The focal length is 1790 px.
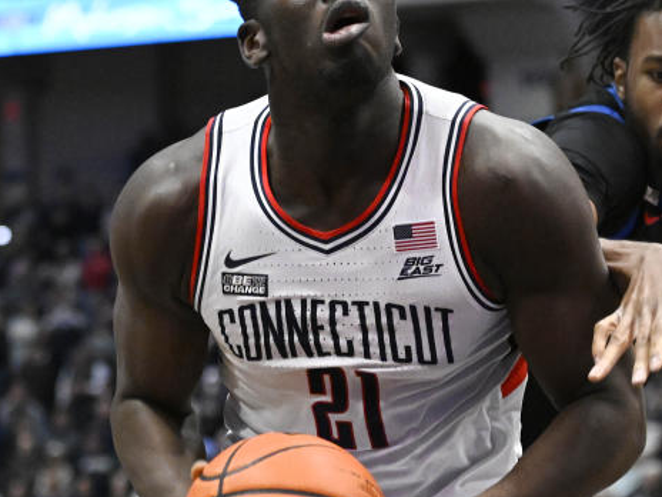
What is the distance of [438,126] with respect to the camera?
334cm

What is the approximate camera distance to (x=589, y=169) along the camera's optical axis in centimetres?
389

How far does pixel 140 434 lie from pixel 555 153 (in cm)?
99

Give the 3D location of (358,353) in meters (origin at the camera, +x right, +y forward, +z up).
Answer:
(0.05, 3.38, -0.20)

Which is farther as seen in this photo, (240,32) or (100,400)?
(100,400)

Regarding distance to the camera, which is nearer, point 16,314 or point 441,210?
point 441,210

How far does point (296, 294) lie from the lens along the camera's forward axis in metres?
3.35

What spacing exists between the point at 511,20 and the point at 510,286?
58.3 ft

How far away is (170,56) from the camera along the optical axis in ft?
82.2

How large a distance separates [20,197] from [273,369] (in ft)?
71.3

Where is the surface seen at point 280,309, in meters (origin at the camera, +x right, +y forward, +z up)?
(-0.09, 3.37, -0.11)

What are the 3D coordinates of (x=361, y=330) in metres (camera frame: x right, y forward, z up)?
(0.06, 3.36, -0.15)

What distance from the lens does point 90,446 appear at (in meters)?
16.6

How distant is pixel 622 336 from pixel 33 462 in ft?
46.6

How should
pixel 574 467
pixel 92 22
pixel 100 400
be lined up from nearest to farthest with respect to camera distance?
1. pixel 574 467
2. pixel 100 400
3. pixel 92 22

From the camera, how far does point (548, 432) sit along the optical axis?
3.27 m

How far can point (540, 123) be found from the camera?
4545mm

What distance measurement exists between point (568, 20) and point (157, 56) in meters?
6.67

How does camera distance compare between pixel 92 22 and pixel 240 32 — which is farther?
pixel 92 22

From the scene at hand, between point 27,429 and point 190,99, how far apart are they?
8.50 meters

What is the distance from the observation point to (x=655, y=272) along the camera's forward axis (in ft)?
10.7

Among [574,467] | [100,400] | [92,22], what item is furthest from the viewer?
[92,22]

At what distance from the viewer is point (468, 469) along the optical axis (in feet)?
11.6
